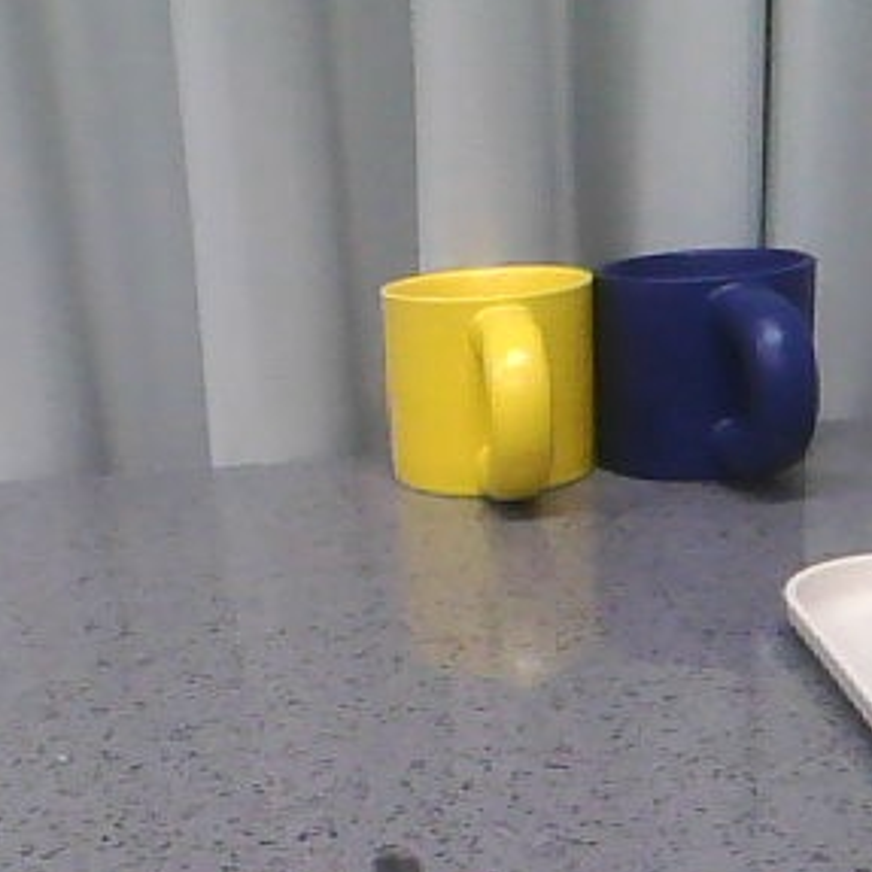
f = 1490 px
<question>Does a 5 centimeters opening suffice to grasp the yellow mug @ <487, 344> across its width? Reply YES or NO.</question>
<answer>NO</answer>
